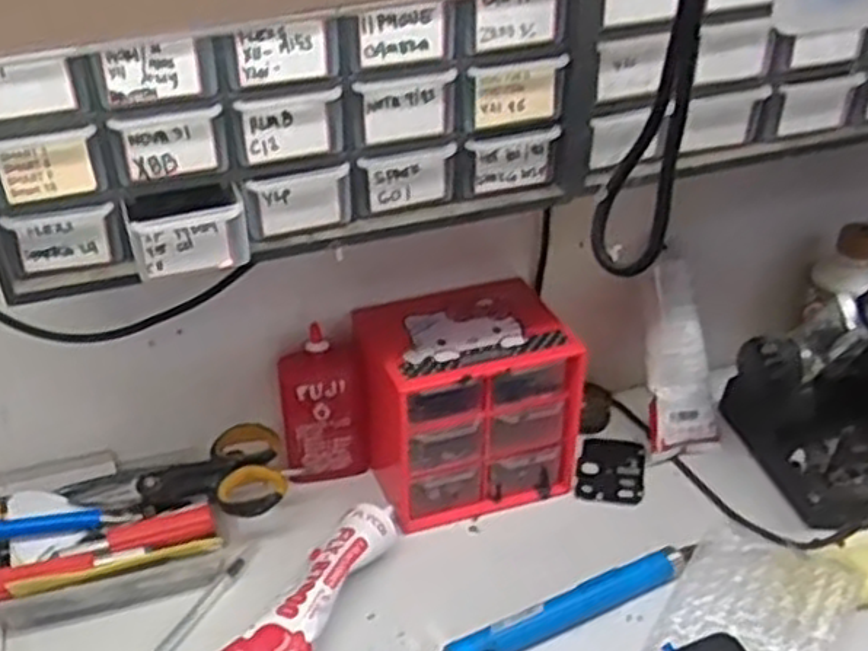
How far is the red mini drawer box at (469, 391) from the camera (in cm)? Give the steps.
Opposite edges: (366, 426), (586, 378)
True span ≈ 15.3 cm
Span in pixels = √((586 − 366)² + (426 − 378)²) = 225 px
Focal length ≈ 940 px
Distance from the camera = focal length × true span / span in pixels = 940 × 15.3 / 225 = 63.9 cm
